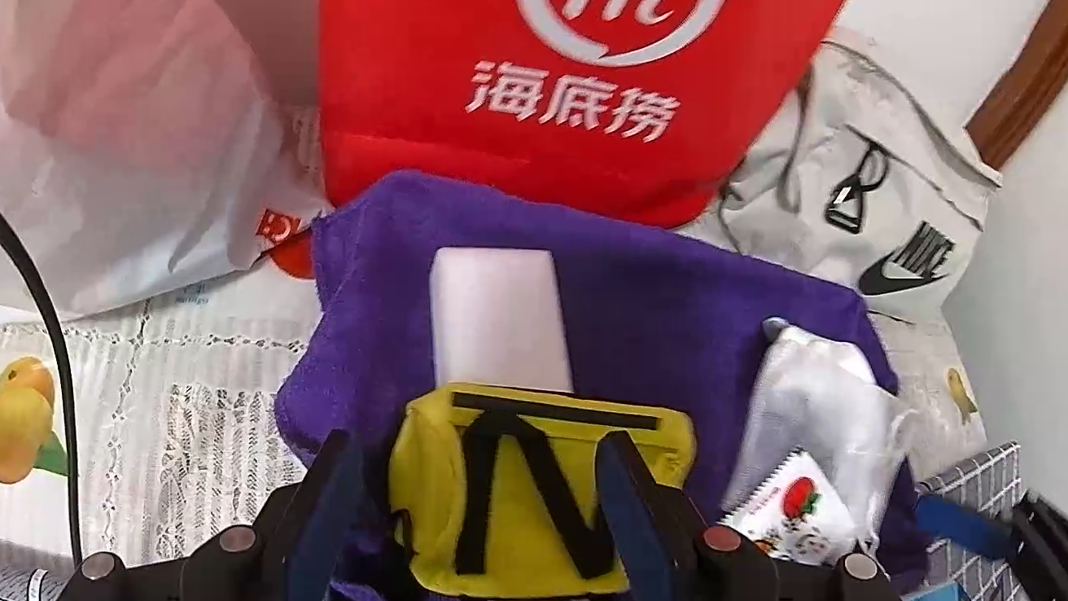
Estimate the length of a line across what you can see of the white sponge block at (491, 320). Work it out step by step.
Physical size ≈ 5.5 cm
Edge pixels: (431, 320), (562, 320)
Apparent size = 562 - 431 = 131 px
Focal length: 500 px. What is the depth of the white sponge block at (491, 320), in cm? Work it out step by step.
Distance = focal length × physical size / apparent size = 500 × 5.5 / 131 = 21.0 cm
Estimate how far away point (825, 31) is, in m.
0.166
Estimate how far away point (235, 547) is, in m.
0.070
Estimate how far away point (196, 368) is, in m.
0.200
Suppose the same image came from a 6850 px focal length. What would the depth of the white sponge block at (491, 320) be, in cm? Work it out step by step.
Distance = focal length × physical size / apparent size = 6850 × 5.5 / 131 = 287.6 cm
